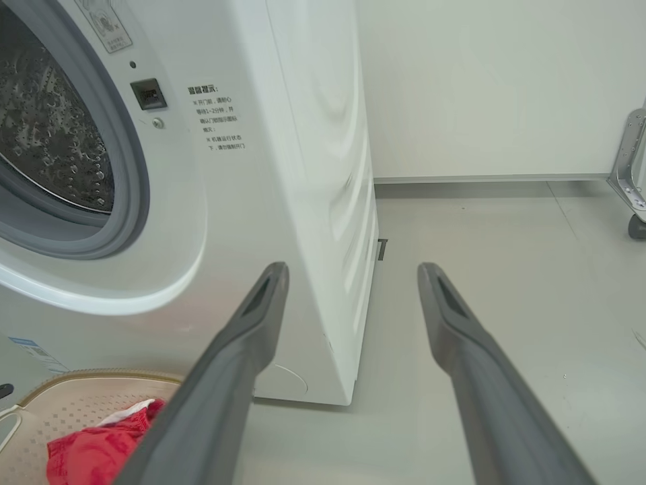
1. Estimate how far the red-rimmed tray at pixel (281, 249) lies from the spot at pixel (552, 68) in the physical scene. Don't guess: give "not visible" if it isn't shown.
not visible
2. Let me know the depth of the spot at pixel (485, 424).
about 5.9 cm
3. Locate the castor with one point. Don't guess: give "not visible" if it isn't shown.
(639, 221)
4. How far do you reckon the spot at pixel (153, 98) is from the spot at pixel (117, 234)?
about 16.4 cm
